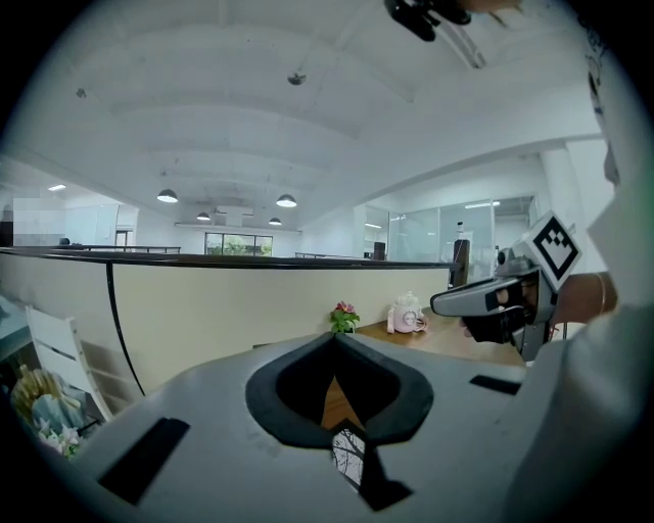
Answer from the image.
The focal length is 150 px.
Please identify which of the point at (x=433, y=152) and the point at (x=309, y=225) is nearest the camera.
a. the point at (x=309, y=225) b. the point at (x=433, y=152)
b
distance camera the point at (x=235, y=178)
a. 10.51 m b. 6.39 m c. 3.89 m
c
which is nearer, the point at (x=252, y=208) or the point at (x=368, y=359)
a. the point at (x=368, y=359) b. the point at (x=252, y=208)
a
does the camera sit more than 7.3 m from the point at (x=306, y=200)
a. Yes b. No
b
What distance separates the point at (x=198, y=313) from the camera?
a. 0.36 m b. 0.17 m
a
